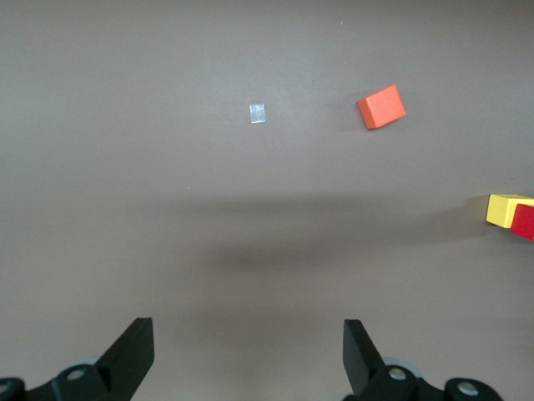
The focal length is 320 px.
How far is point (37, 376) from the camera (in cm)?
63.1
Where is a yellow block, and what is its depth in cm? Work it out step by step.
Pixel: (501, 208)
Endpoints: (510, 195), (510, 226)
Apparent span = 226 - 195 = 31 px
True span: about 5.2 cm
Distance from the camera = focal length * true span / apparent span = 320 * 5.2 / 31 = 53.7 cm
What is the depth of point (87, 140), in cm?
54.5
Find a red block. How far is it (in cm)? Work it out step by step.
Pixel: (521, 227)
Endpoints: (522, 205), (522, 236)
Apparent span = 236 - 205 = 31 px
True span: about 5.0 cm
Distance from the camera = focal length * true span / apparent span = 320 * 5.0 / 31 = 51.6 cm
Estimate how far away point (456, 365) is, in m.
0.629
